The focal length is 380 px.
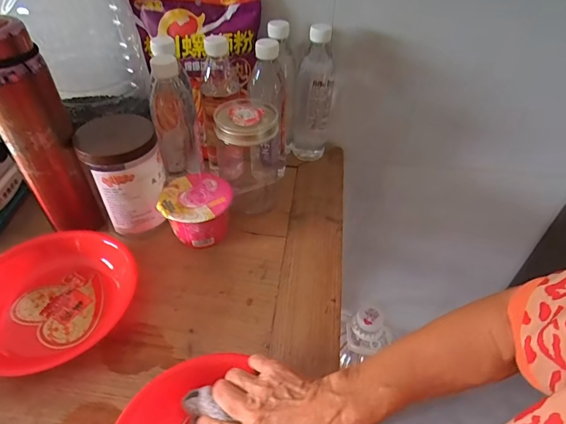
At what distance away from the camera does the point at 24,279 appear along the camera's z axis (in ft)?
1.498

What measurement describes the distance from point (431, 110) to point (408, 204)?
9.16 inches

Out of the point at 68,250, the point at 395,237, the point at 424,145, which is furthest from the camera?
the point at 395,237

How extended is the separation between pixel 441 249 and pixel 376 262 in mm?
166

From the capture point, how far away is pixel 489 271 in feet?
3.190

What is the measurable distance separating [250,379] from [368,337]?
570 millimetres

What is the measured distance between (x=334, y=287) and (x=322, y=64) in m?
0.348

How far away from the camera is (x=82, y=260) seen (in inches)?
19.71

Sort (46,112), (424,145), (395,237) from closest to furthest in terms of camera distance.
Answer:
(46,112) → (424,145) → (395,237)

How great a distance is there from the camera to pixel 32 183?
483 mm

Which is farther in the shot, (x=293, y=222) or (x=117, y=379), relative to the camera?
(x=293, y=222)

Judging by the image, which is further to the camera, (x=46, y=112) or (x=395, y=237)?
(x=395, y=237)

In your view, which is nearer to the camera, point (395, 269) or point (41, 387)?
point (41, 387)

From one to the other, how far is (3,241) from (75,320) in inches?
7.72

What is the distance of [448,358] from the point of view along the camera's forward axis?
0.320 meters

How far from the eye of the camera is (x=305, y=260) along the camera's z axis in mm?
530

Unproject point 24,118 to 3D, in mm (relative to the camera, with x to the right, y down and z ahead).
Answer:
(-292, -106, 430)

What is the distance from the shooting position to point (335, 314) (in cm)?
47.1

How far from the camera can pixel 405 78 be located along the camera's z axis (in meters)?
0.662

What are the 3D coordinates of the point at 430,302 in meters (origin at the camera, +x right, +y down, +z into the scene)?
(0.406, 0.249, 1.046)

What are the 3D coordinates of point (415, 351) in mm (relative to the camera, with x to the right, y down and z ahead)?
(114, 119, 327)

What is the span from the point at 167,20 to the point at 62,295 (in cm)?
41.8

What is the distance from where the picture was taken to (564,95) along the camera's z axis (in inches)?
27.46
